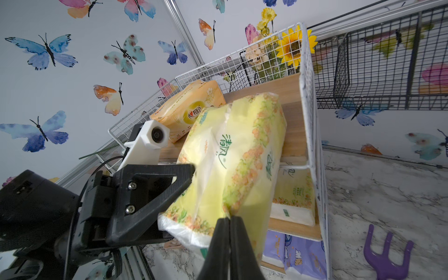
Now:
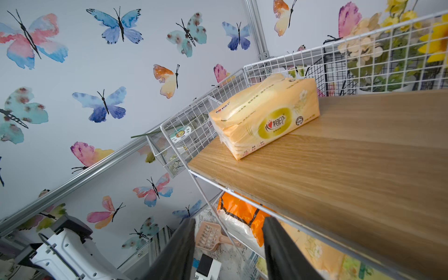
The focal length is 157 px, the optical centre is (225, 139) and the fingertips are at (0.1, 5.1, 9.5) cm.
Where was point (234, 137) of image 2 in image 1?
[166, 125]
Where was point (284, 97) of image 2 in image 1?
[197, 94]
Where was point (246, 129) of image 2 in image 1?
[173, 119]
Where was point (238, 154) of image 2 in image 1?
[172, 137]
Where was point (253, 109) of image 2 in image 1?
[178, 105]
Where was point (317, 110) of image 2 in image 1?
[223, 100]
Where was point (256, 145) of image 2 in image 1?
[185, 129]
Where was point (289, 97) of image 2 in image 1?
[200, 93]
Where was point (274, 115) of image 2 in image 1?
[192, 107]
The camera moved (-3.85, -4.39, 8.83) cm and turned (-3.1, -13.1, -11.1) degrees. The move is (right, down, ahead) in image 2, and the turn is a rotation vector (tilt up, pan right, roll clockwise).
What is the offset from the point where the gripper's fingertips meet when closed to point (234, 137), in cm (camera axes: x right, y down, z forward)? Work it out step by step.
In image 1: (166, 125)
Lens distortion: small, but non-square pixels can throw off triangulation
Depth by eye ≈ 17.6 cm
Right of the camera = (x − centre x) × depth ÷ focal length = (234 − 225) × 17.6 ÷ 157 = 1.0 cm
Down from the camera = (y − centre y) × depth ÷ focal length = (137 − 139) × 17.6 ÷ 157 = -0.2 cm
From the fingertips = (right, down, depth) − fingertips = (1.0, -0.2, 17.6) − (0.1, 5.1, 9.5) = (0.9, -5.3, 8.1) cm
If I closed now, would that point be between the fingertips? no
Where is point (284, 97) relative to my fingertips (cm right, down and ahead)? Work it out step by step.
In image 1: (197, 94)
Lens distortion: small
Corrected for the turn = (197, 94) rotated by (3.1, 13.1, 11.1) degrees = (243, 84)
Disparity in x = 243 − 284 = -41 px
Pixels from centre = 243 − 225 = 18 px
Depth = (focal length × move right − pixels from centre × move ahead) ÷ disparity = (157 × (-3.85) − 18 × 8.83) ÷ (-41) = (-604.45 − 158.94) ÷ (-41) = -763.39 ÷ (-41) = 18.6 cm
Right of the camera ≈ 7.1 cm
Down from the camera ≈ -4.6 cm
From the fingertips = (right, down, depth) − fingertips = (7.1, -4.6, 18.6) − (0.1, 5.1, 9.5) = (7.0, -9.7, 9.1) cm
If I closed now, would that point be between the fingertips? no
